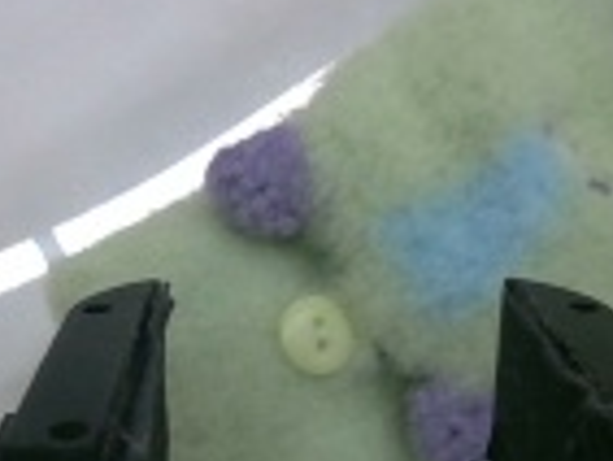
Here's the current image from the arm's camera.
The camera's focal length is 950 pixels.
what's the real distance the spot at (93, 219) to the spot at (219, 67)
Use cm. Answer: Around 4.0 cm, point to point.
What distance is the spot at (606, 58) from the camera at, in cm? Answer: The depth is 14.5 cm.
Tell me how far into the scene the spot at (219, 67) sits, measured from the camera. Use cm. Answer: About 18.6 cm.
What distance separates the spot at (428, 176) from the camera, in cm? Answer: Approximately 13.4 cm.
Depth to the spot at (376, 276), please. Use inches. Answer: Roughly 5.3 in.
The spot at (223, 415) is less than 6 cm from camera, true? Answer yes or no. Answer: No
